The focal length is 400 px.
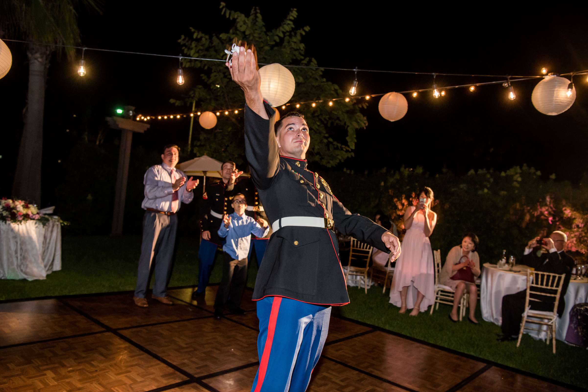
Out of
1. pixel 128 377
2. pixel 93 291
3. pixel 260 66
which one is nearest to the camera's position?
pixel 128 377

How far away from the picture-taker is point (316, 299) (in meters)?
1.57

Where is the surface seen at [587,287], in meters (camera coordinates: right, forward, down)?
(3.33, 4.54, 1.04)

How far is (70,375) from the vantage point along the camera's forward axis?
2.64m

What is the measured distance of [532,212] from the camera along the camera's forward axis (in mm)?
6368

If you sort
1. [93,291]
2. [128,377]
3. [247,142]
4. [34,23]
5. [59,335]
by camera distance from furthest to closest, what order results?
[34,23], [93,291], [59,335], [128,377], [247,142]

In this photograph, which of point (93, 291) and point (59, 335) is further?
point (93, 291)

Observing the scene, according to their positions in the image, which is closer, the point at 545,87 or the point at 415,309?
the point at 545,87

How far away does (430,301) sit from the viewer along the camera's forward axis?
17.0ft

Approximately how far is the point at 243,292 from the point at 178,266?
2.25 m

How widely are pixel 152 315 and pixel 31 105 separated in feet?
21.5

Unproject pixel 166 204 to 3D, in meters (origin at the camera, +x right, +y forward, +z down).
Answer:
(-1.41, 4.43, 0.09)

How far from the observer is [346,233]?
2008mm

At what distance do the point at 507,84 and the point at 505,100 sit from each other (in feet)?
28.6

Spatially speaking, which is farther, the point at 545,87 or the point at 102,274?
the point at 102,274

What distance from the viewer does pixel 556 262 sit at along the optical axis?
4505mm

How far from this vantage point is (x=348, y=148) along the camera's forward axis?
9.11 m

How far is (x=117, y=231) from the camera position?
1076cm

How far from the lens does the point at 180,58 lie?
4808 millimetres

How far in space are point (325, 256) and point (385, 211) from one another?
22.8ft

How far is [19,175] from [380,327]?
8160 millimetres

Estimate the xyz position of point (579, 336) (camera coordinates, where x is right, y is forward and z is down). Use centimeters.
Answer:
(314, 439, 154)

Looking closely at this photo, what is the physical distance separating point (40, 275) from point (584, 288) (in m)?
6.77
